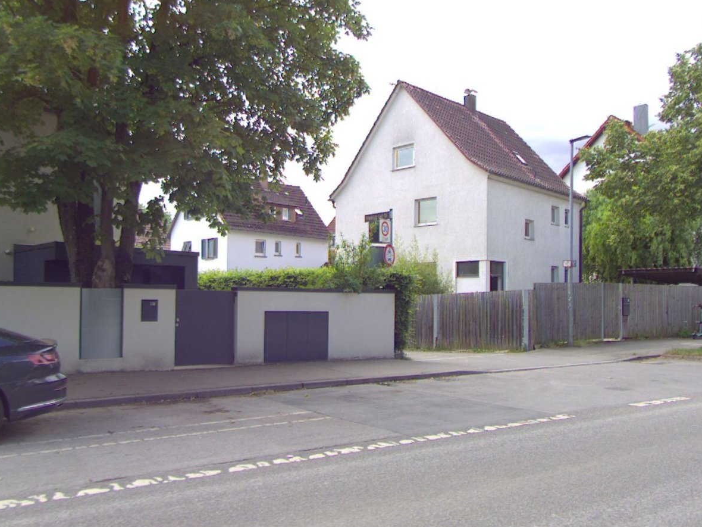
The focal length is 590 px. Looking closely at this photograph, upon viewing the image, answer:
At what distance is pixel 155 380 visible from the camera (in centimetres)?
939

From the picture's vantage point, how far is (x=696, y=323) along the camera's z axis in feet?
77.8

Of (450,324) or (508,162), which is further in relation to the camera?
(508,162)

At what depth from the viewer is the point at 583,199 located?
110 ft

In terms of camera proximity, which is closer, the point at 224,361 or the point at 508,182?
the point at 224,361

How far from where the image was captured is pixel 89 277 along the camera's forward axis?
10.6m

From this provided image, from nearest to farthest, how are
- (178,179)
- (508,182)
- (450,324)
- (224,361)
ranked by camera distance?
(178,179) < (224,361) < (450,324) < (508,182)

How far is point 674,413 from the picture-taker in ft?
26.0

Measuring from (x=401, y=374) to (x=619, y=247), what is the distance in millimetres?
23111

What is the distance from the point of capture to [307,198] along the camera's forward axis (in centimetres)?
4477

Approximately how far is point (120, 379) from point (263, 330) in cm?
384

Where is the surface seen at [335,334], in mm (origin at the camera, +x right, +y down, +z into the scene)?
(-396, 1595, 13787)

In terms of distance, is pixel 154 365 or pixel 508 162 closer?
pixel 154 365

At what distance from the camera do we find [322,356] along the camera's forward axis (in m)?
13.3

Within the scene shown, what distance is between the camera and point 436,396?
8.94 metres

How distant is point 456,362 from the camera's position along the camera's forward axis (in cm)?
1327

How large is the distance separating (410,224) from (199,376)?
17.9 m

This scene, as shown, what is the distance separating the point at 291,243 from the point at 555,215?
1793 centimetres

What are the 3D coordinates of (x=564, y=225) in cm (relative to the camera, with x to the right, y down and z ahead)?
(1011, -169, 2983)

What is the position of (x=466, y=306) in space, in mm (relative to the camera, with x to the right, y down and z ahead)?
(3752, 1381, 20043)

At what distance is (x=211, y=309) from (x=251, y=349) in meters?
1.24

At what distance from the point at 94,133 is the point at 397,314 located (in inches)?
342

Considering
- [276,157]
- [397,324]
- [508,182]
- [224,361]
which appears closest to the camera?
[224,361]
